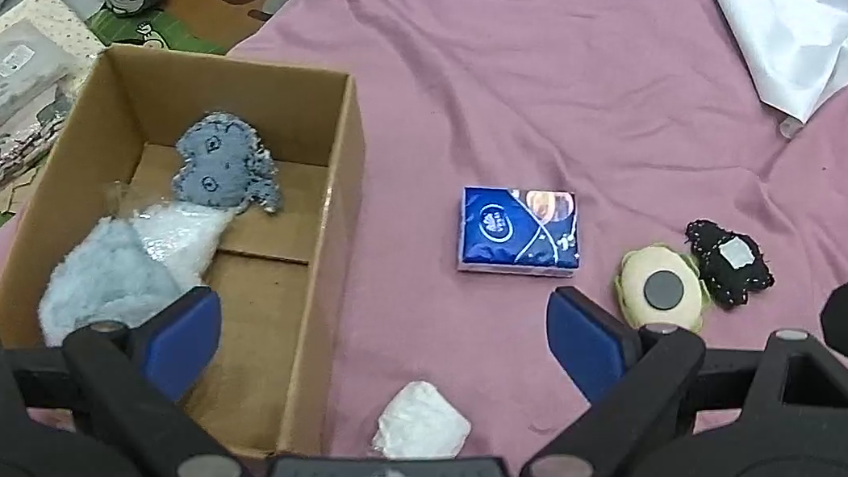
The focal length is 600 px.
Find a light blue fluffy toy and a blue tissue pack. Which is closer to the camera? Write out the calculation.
Light blue fluffy toy: pixel (102, 287), depth: about 24.7 cm
Blue tissue pack: pixel (516, 231), depth: about 34.1 cm
Comparison: 24.7 < 34.1
Closer to the camera: light blue fluffy toy
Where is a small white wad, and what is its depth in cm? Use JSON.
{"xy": [419, 427], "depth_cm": 27.6}
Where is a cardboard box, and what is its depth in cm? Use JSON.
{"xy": [339, 178], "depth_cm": 28.8}
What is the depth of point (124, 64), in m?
0.325
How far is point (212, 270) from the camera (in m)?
0.340
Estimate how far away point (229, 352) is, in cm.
31.4
